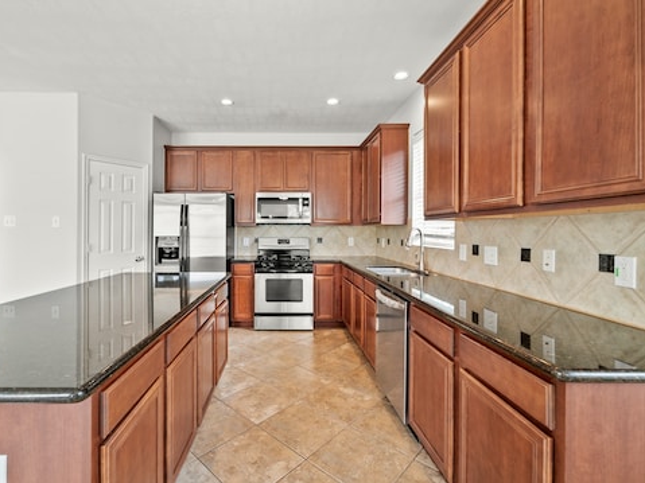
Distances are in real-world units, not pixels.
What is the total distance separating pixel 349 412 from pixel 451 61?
90.4 inches

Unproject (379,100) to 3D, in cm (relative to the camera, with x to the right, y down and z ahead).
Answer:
(59, -154, 389)

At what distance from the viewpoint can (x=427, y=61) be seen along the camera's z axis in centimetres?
306

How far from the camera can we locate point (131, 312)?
1.39m

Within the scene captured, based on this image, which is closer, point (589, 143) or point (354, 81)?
point (589, 143)

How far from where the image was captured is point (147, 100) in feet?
12.0

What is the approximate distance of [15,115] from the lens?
338 cm

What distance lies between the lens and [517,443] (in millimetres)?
1180

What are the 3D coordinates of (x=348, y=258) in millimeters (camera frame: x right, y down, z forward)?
(315, 233, 4701)

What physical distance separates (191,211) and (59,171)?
4.61 feet

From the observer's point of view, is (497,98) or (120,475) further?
(497,98)

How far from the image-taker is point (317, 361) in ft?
10.9

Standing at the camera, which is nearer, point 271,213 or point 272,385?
point 272,385

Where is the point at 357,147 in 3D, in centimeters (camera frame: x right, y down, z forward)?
(45, -127, 480)

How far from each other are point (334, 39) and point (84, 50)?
2.02 metres

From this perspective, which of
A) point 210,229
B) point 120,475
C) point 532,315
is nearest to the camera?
point 120,475

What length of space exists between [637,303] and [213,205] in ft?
12.2

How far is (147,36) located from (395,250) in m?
3.24

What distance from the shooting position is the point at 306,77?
3.27 m

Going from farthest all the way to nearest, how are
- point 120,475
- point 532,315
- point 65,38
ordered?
1. point 65,38
2. point 532,315
3. point 120,475

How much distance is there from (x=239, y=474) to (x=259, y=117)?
374 centimetres

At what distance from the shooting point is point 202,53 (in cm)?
277

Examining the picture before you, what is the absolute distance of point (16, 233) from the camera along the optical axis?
3402mm
